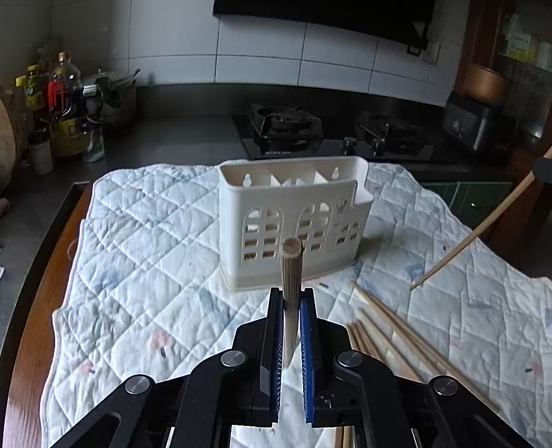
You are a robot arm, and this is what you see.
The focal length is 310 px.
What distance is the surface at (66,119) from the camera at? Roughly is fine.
Roughly 63 cm.
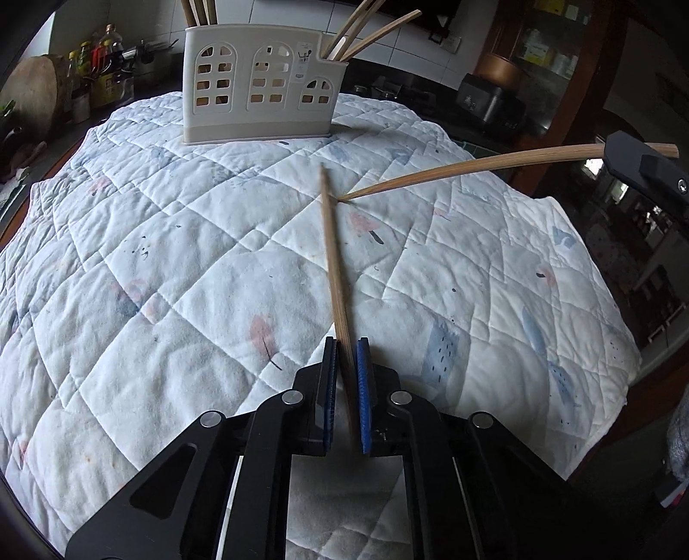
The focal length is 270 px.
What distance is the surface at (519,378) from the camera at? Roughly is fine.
Roughly 14 cm.
